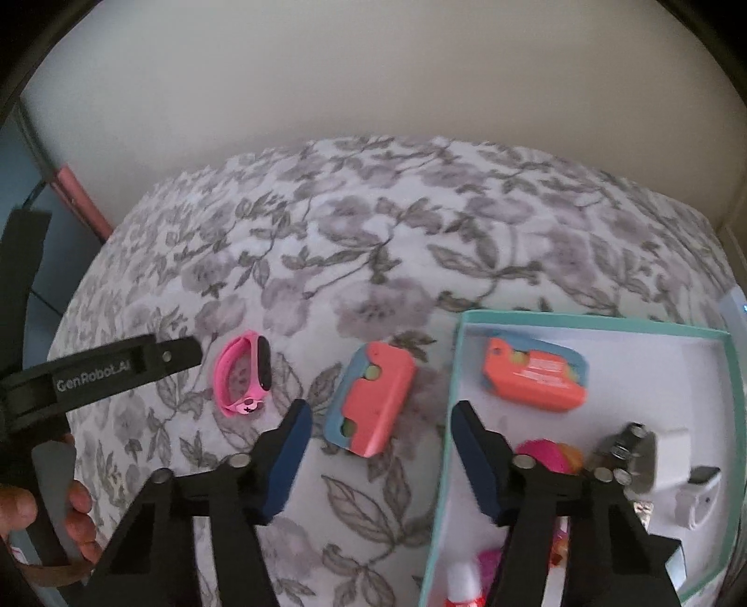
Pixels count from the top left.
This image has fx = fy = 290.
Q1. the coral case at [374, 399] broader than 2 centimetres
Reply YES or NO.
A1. YES.

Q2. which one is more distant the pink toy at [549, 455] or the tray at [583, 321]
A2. tray

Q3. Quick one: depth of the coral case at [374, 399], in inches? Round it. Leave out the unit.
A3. 7

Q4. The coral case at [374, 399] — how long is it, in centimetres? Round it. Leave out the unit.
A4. 7

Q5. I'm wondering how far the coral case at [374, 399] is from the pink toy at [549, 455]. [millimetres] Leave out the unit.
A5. 104

